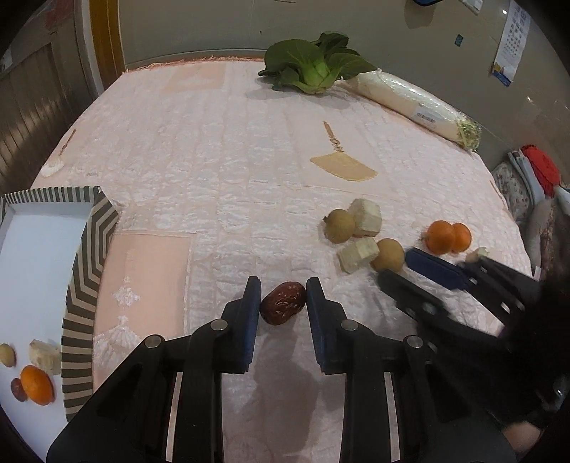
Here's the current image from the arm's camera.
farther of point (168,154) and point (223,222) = Point (168,154)
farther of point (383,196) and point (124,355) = Point (383,196)
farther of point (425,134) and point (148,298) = Point (425,134)
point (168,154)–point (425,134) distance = 41.3 cm
